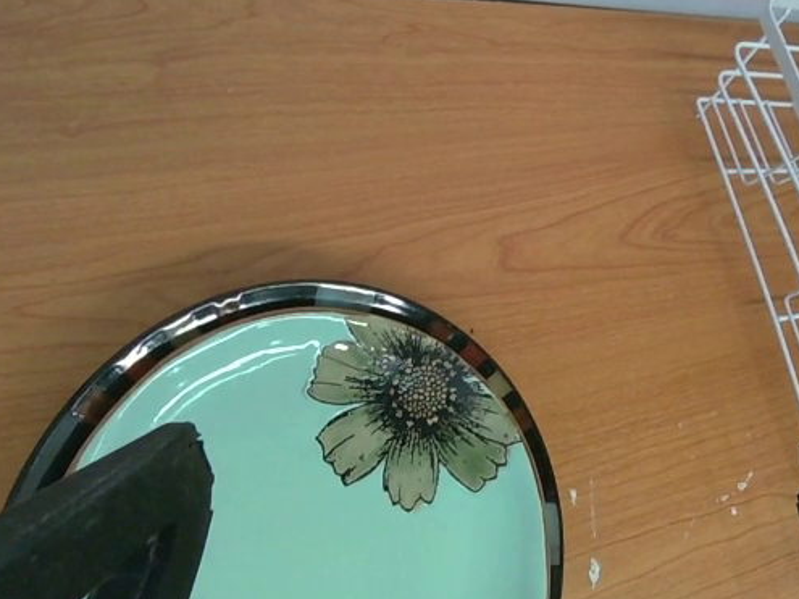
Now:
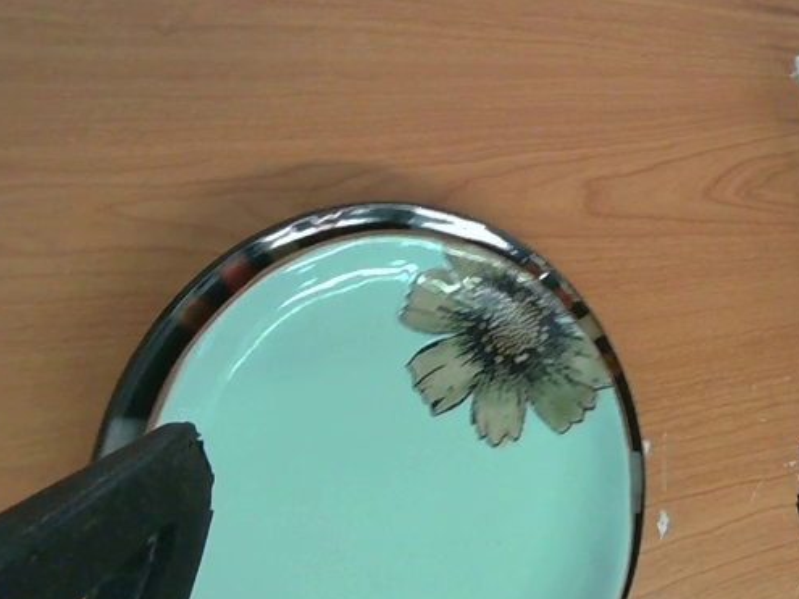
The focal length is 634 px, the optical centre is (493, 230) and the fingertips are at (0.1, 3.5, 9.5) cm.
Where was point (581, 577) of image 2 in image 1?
out of view
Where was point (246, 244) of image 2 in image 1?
[146, 335]
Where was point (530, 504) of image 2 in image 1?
[447, 566]
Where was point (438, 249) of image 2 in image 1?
[342, 322]
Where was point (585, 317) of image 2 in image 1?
[494, 374]
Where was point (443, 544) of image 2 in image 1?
out of view
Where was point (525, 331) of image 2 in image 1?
[434, 393]
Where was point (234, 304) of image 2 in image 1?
[137, 393]
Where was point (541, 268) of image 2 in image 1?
[447, 331]
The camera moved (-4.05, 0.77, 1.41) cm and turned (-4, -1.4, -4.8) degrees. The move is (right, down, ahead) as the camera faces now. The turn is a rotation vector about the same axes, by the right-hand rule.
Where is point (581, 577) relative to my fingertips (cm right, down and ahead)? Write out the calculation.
Same point in image 1: out of view, so can't triangulate
Depth ≈ 26.3 cm
Right of the camera = (x − centre x) × depth ÷ focal length = (581 − 493) × 26.3 ÷ 634 = 3.7 cm
Down from the camera = (y − centre y) × depth ÷ focal length = (577 − 230) × 26.3 ÷ 634 = 14.4 cm
Offset = (right, down, depth) − fingertips = (3.7, 14.4, 26.3) − (0.1, 3.5, 9.5) = (3.6, 10.9, 16.8) cm
Between the fingers? no
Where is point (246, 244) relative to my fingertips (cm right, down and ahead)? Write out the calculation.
Same point in image 1: (146, 335)
Lens distortion: small
Without the rotation = (146, 335) rotated by (4, 1.4, 4.8) degrees = (163, 261)
Disparity in x = 163 − 246 = -83 px
Pixels from centre = 163 − 493 = -330 px
Depth = (focal length × move right − pixels from centre × move ahead) ÷ disparity = (634 × (-4.05) − (-330) × 1.41) ÷ (-83) = (-2567.7 − (-465.3)) ÷ (-83) = -2102.4 ÷ (-83) = 25.3 cm
Right of the camera = (x − centre x) × depth ÷ focal length = (246 − 493) × 25.3 ÷ 634 = -9.9 cm
Down from the camera = (y − centre y) × depth ÷ focal length = (244 − 230) × 25.3 ÷ 634 = 0.6 cm
Offset = (right, down, depth) − fingertips = (-9.9, 0.6, 25.3) − (0.1, 3.5, 9.5) = (-10.0, -2.9, 15.8) cm
Between the fingers? no
